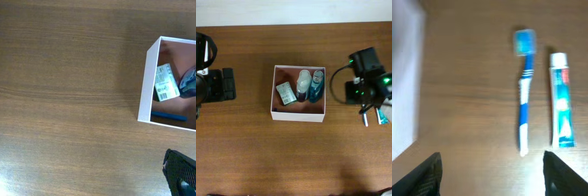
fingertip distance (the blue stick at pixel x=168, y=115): 16 in.
